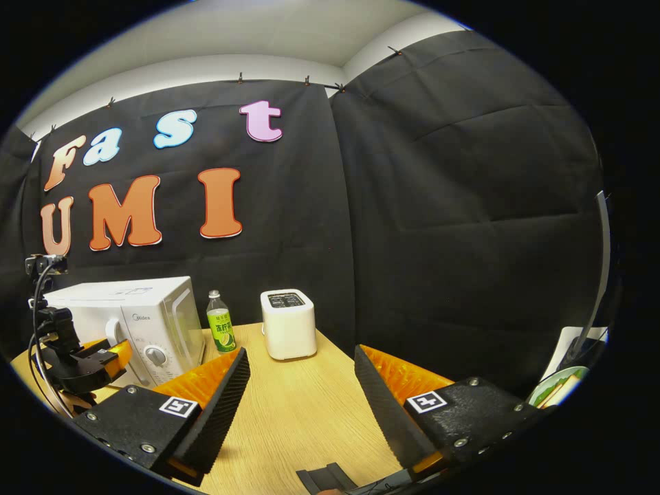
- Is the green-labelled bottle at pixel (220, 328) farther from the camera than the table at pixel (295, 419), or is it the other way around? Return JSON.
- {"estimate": "green-labelled bottle"}
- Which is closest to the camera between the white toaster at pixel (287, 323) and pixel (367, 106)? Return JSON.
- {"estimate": "white toaster at pixel (287, 323)"}
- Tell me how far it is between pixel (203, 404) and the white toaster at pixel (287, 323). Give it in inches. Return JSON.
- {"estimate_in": 16.8}
